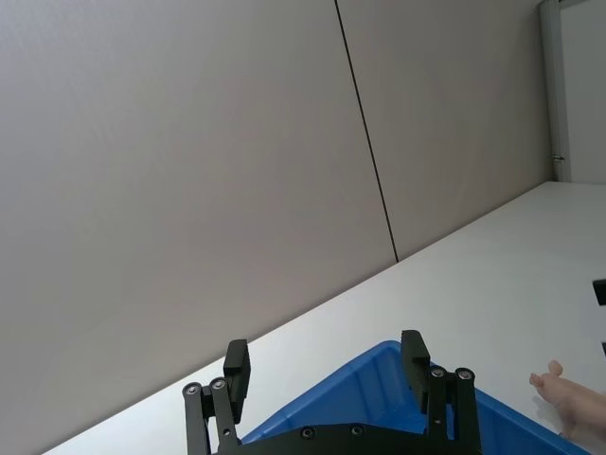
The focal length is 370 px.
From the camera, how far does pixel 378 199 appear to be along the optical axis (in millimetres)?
621

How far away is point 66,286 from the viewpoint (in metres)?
0.432

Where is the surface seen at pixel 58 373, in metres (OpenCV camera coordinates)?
(-0.294, 0.180, 0.441)

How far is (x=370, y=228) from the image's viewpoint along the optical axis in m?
0.626

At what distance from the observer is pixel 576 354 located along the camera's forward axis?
37.5 centimetres

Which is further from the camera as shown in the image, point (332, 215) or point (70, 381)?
point (332, 215)

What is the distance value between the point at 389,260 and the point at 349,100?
277mm

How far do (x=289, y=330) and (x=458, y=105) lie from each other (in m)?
0.478

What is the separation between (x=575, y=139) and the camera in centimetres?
69.6

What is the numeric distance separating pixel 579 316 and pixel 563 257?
5.42 inches

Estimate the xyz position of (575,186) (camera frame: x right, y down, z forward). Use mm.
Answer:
(527, -69, 719)

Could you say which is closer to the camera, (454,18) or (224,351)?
(224,351)

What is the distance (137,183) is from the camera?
0.455m

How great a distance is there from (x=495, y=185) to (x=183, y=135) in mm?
587

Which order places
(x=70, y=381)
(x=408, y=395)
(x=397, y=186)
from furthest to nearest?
(x=397, y=186) > (x=70, y=381) > (x=408, y=395)

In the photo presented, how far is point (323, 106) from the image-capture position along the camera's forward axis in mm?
552

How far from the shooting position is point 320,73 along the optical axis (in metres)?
0.542

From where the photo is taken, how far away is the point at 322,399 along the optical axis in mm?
324

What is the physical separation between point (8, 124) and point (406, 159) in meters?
0.544

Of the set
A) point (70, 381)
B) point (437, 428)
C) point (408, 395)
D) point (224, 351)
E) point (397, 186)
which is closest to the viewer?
point (437, 428)

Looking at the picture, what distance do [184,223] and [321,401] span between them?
28.3 cm

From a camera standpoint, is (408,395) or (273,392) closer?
(408,395)

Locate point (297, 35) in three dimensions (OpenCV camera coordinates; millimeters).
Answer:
(-10, -260, 518)
